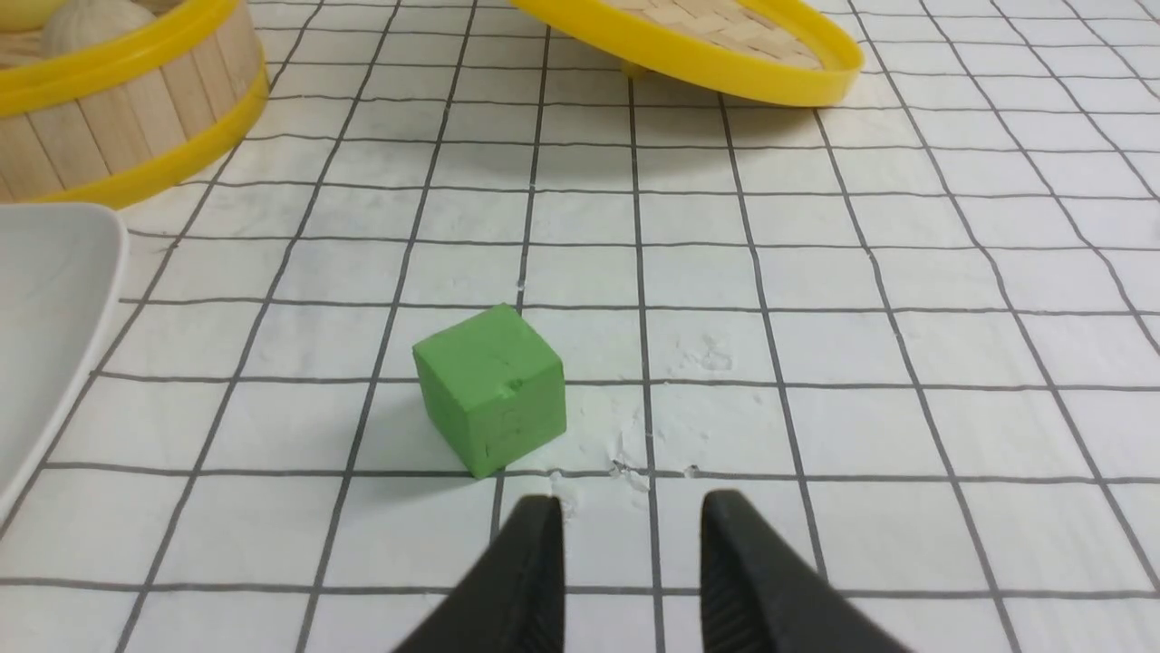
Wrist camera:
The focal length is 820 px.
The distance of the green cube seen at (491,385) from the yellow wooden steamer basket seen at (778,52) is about 30.6 cm.
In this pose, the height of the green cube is 3.6 cm.
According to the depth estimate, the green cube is 24.2 cm from the camera.
